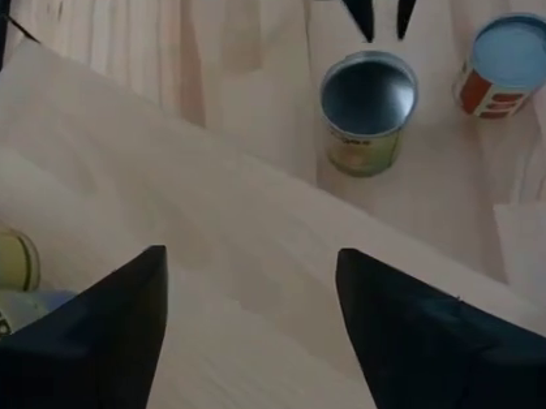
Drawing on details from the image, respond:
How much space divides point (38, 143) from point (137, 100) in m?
0.080

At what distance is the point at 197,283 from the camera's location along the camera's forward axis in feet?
0.803

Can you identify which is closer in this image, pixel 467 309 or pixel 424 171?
pixel 467 309

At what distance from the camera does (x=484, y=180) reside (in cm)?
37.7

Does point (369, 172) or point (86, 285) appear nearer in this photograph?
point (86, 285)

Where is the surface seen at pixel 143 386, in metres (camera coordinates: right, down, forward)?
(-0.025, 0.036, 0.081)

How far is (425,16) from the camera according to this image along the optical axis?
16.52 inches

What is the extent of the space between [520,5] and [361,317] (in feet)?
1.397

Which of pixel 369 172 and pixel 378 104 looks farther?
pixel 369 172

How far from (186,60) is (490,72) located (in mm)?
288

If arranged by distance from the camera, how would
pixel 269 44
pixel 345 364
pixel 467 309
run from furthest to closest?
1. pixel 269 44
2. pixel 345 364
3. pixel 467 309

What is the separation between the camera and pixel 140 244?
25.5 cm

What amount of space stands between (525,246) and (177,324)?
0.935ft

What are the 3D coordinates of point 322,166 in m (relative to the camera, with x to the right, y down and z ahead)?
(0.045, -0.036, 0.401)

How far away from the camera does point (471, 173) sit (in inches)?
14.98

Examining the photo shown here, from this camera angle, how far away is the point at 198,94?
440 millimetres

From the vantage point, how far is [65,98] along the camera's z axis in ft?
0.955

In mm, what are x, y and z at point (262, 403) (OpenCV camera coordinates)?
(-6, 105, 225)

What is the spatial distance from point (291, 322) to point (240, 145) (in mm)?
227

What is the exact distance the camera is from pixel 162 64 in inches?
17.95

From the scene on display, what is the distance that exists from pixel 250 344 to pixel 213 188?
9.4 centimetres

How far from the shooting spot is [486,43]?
352mm

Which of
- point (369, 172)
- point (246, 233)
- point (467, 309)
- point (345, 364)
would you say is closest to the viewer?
point (467, 309)
